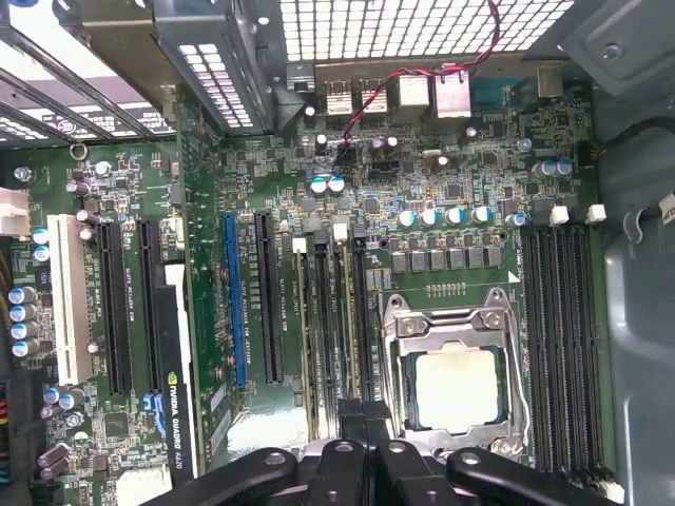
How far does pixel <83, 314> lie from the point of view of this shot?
0.215 m.
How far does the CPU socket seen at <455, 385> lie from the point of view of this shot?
0.222 m.
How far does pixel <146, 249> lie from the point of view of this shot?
0.216 m.
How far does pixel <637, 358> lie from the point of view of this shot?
0.216 m.
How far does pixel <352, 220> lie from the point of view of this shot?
0.226 m.
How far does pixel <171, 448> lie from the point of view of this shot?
0.155 m.
